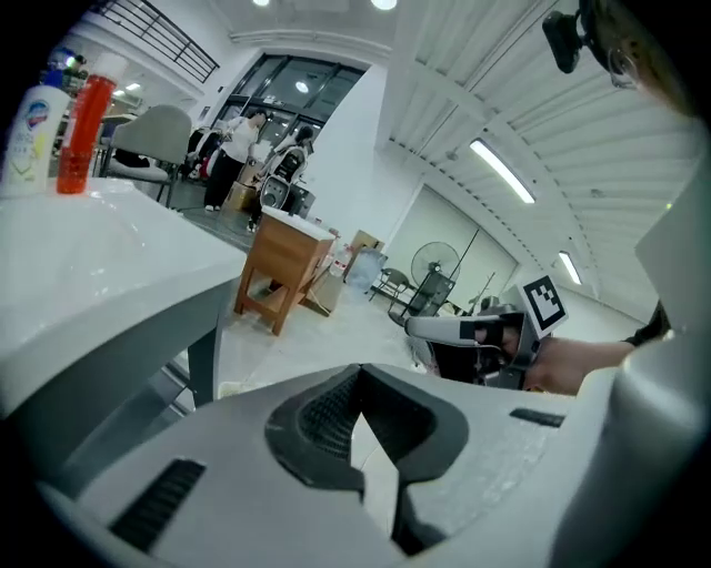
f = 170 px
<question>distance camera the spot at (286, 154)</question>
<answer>Approximately 1.70 m.</answer>
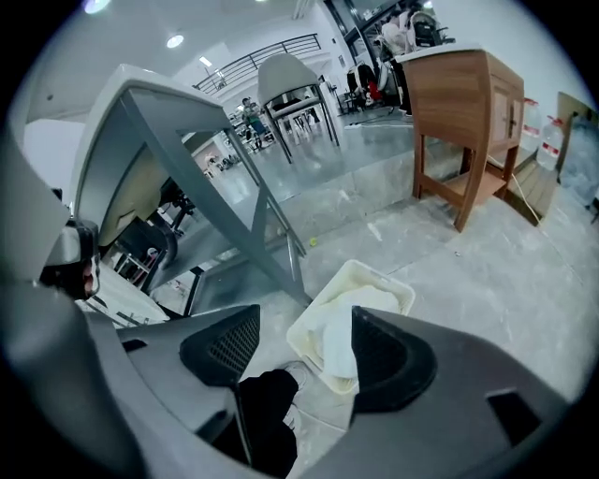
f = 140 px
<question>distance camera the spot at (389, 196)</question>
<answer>Approximately 0.74 m.</answer>
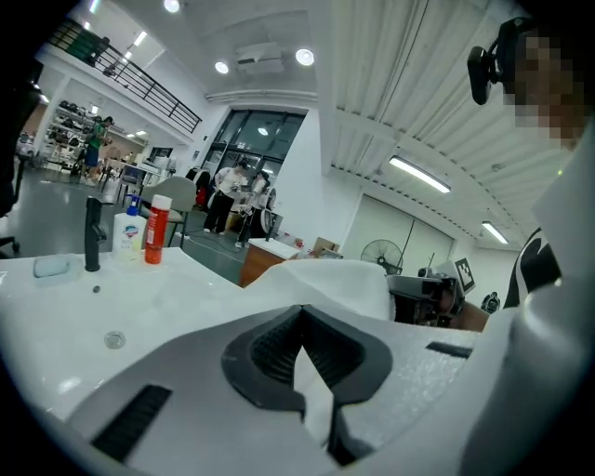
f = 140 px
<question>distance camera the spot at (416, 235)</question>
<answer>Approximately 3.36 m.</answer>
